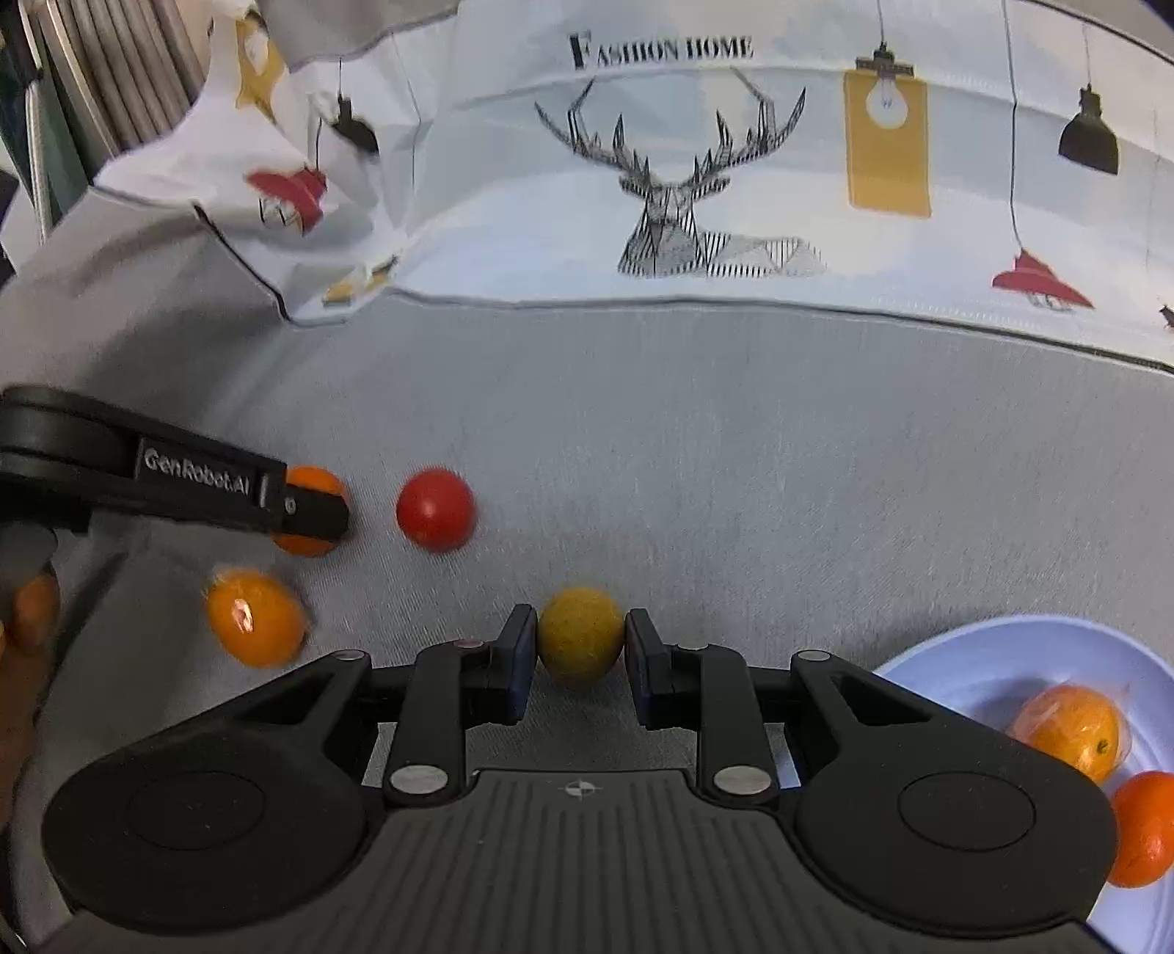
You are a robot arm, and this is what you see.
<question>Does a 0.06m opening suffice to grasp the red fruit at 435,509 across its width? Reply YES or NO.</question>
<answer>YES</answer>
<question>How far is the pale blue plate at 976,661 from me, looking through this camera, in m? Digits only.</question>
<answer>0.125</answer>
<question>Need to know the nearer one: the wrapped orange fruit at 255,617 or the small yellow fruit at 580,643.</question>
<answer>small yellow fruit</answer>
